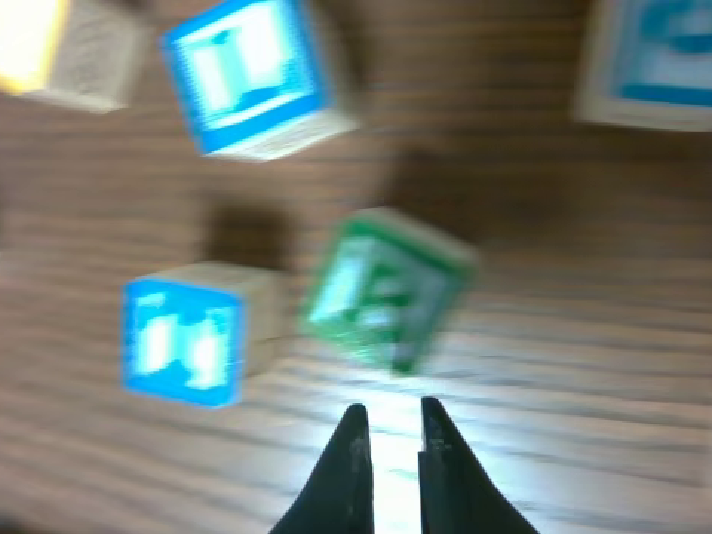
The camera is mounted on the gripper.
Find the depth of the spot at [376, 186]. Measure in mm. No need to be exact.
Approx. 135 mm.
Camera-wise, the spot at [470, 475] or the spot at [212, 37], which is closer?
The spot at [470, 475].
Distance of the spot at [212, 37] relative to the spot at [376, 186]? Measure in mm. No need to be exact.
Approx. 54 mm.
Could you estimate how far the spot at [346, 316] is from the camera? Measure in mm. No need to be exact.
Approx. 111 mm.
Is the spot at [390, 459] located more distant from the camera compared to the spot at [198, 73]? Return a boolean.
True
